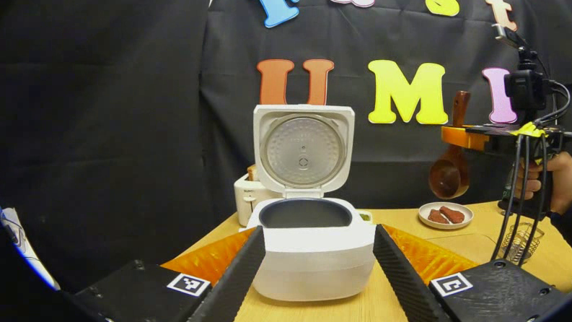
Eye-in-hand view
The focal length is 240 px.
From the viewpoint of this photo, the rice cooker located at (311, 248) is 287 millimetres away.
Taking depth into account, the point at (193, 119) and the rice cooker located at (311, 248) are 767 millimetres apart.
The camera is separated from the point at (374, 71) by 785 millimetres.
